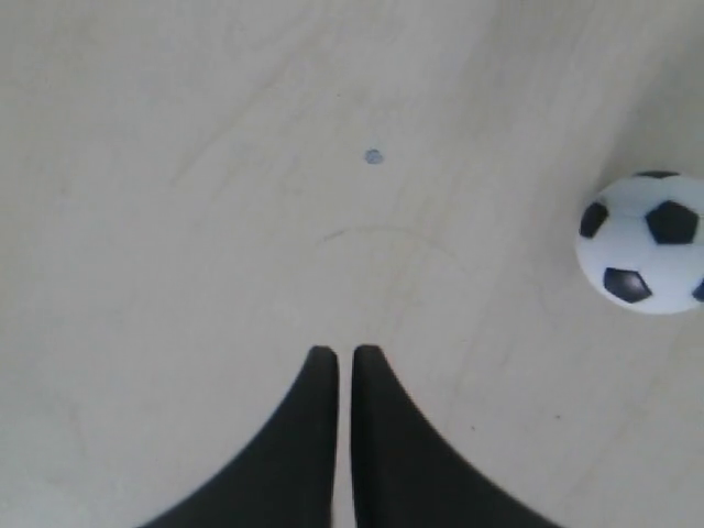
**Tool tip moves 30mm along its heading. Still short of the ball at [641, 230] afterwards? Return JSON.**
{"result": false}

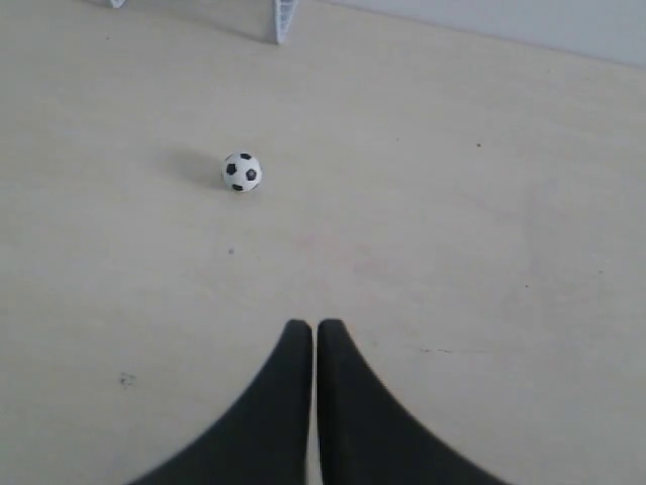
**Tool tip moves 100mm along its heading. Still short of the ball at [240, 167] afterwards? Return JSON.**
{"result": true}

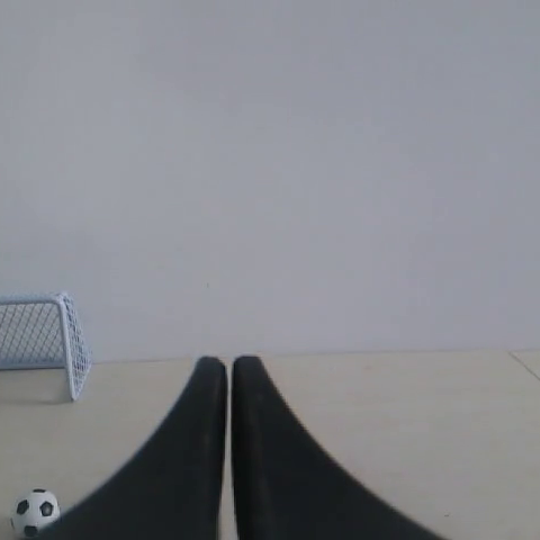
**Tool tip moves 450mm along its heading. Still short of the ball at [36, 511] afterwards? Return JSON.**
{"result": false}

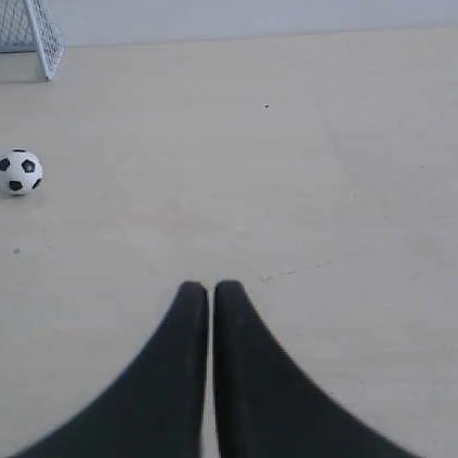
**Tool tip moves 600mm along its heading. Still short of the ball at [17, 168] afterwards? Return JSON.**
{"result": false}

